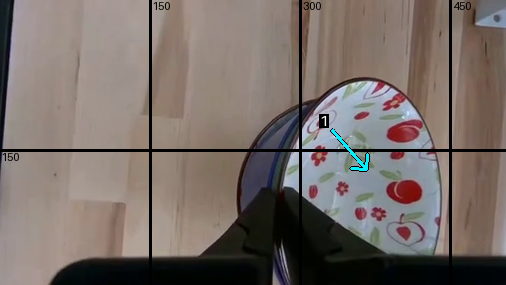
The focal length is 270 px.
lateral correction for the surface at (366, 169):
right
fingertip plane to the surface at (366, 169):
0.05 m
